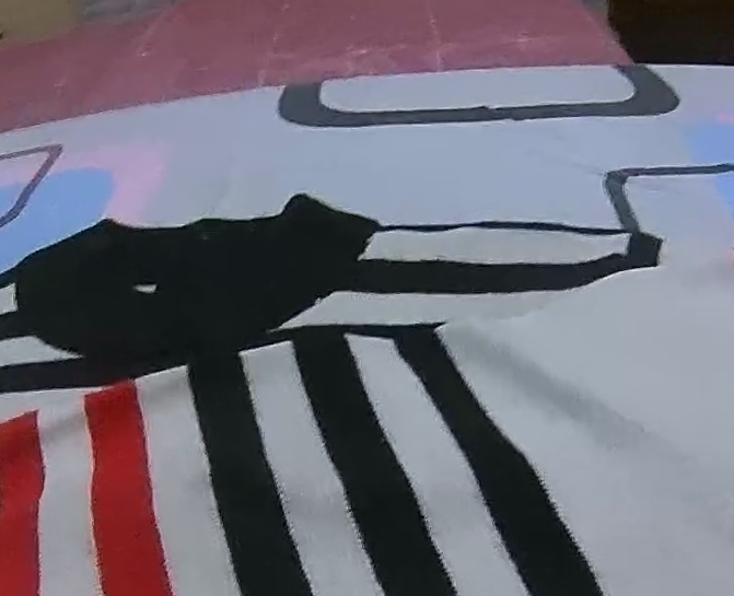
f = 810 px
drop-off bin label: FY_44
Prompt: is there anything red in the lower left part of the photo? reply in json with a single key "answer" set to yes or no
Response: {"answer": "yes"}

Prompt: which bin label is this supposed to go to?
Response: it should go to the bin labelled FY_44.

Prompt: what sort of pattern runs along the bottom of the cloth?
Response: red and black stripes on white

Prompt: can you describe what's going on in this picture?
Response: a pale cloth with a bold printed design covers most of the view, with black and red bands, dark outlines and some blue and pink patches. a dark, irregular black shape sits around the middle left. behind the cloth there's a pinkish-red surface and a dark area in the top right corner.

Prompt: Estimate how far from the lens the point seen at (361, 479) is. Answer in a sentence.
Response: I'd estimate 23.8 cm.

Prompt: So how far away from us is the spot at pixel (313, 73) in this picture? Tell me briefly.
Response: Somewhere near 126.9 cm.

